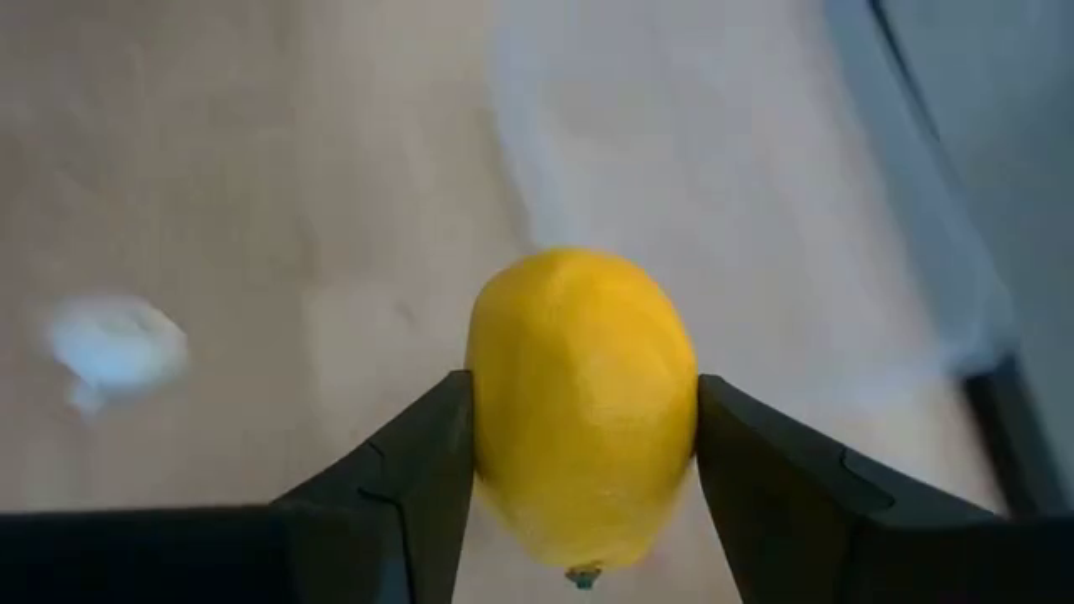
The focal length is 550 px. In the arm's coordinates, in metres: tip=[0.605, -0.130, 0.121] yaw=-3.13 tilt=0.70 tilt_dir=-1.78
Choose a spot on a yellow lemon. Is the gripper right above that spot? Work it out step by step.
Yellow lemon: at (583, 403)
Going straight down, the gripper lands at: (594, 398)
Error right in the picture ≈ -0.007 m
Error up in the picture ≈ -0.004 m
Picture right, in the arm's axes = (cos(yaw), sin(yaw)) = (cos(-3.13), sin(-3.13)) = (-1.000, -0.012)
Picture up, in the arm's axes = (-sin(yaw), cos(yaw)) = (0.012, -1.000)
Move = error right * picture right + error up * picture up = -0.007 * (-1.000, -0.012) + (-0.004) * (0.012, -1.000) = (0.007, 0.004) m
Goal = tip + move = (0.605, -0.130) + (0.007, 0.004) = (0.612, -0.126) m
Length of the move = sqrt(0.007^2 + 0.004^2) = 0.008 m
Lined up (within 0.02 m)? 0.008 < 0.02, so yes
